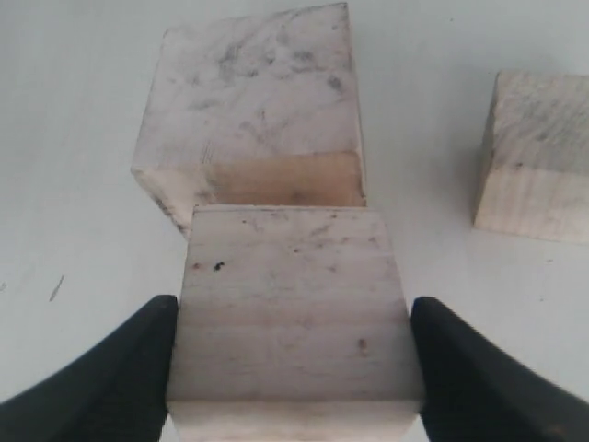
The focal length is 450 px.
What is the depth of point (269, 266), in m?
0.117
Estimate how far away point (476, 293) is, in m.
0.191
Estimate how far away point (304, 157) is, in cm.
14.8
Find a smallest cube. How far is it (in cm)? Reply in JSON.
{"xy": [535, 177], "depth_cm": 16.3}
